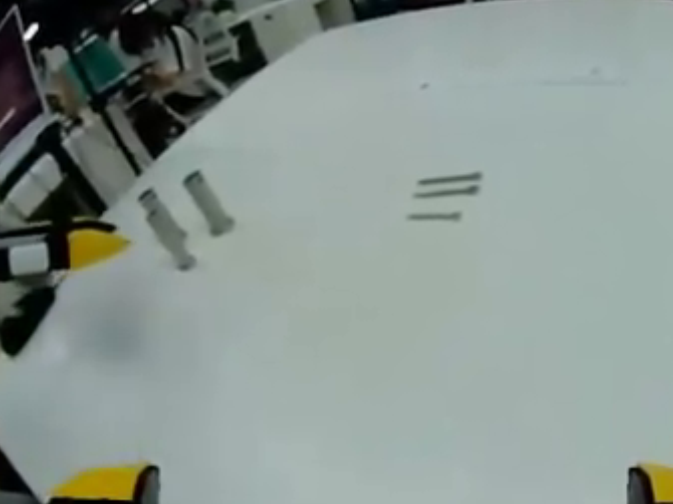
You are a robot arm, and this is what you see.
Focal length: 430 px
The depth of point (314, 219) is 36.4 cm.
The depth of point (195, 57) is 211.3 cm.
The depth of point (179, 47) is 202.5 cm.
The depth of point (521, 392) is 18.5 cm.
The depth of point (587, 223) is 24.9 cm.
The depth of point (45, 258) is 27.7 cm.
